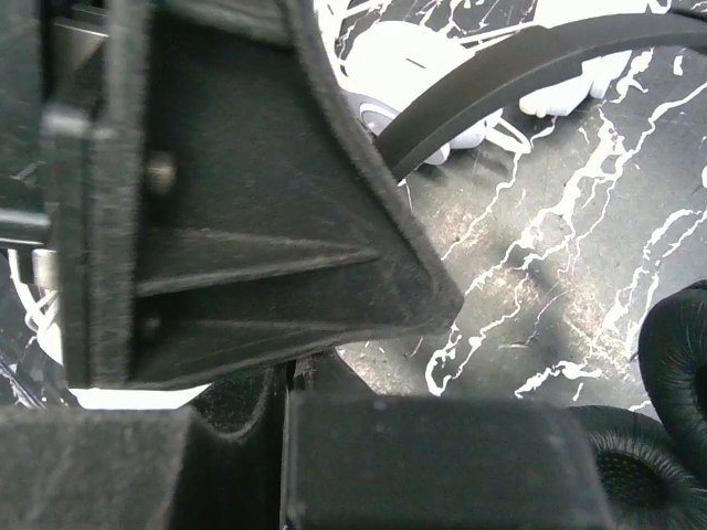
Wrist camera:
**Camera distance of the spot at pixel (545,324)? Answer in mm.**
About 292 mm.

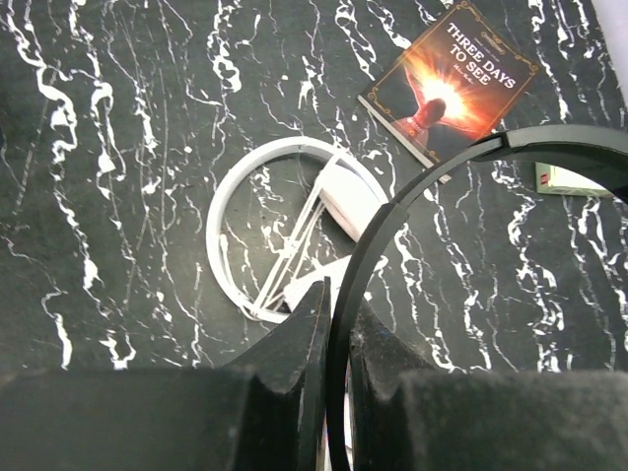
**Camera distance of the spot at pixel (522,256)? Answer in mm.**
About 514 mm.

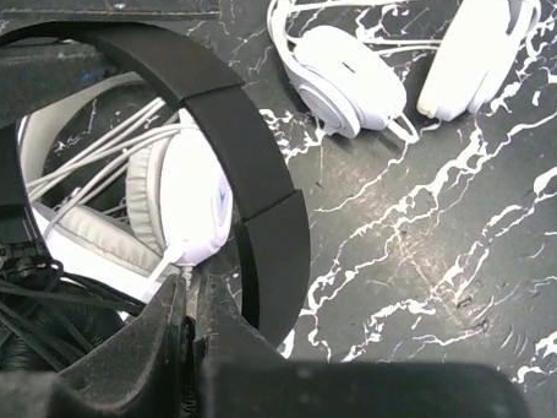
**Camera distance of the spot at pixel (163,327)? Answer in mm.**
About 97 mm.

